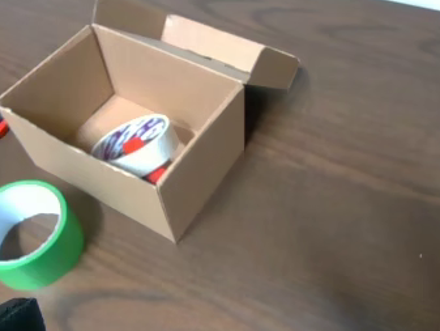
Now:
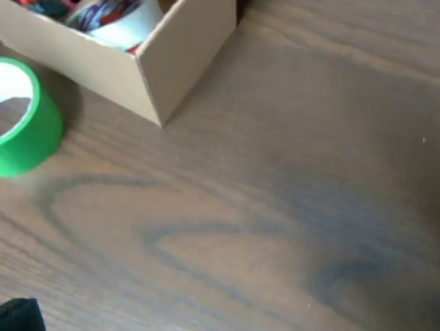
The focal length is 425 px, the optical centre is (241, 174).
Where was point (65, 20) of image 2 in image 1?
[93, 147]
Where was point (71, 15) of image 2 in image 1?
[97, 141]
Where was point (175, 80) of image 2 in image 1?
[189, 201]
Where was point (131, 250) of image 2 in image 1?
out of view
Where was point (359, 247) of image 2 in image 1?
out of view
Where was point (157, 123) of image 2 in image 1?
[171, 239]
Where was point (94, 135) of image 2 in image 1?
[112, 250]
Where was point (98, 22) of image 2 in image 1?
[121, 147]
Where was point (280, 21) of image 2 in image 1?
[283, 143]
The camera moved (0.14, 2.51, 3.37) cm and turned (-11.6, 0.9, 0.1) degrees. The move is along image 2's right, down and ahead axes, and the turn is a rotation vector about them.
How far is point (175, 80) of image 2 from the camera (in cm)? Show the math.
Match in image 1: (189, 201)
Lens distortion: small
With the camera's turn undone = (189, 201) rotated by (11.6, -0.9, -0.1) degrees = (182, 115)
Disparity in y = 115 - 80 = 35 px
Pixels from centre = 115 - 174 = -59 px
Depth = (focal length · move down - pixels from centre · move ahead) / disparity = (425 · 2.51 - (-59) · 3.37) / 35 = (1066.75 - (-198.83)) / 35 = 1265.58 / 35 = 36.2 cm
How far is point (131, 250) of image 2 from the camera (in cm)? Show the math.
Match in image 1: out of view, so can't triangulate
Depth ≈ 33.6 cm
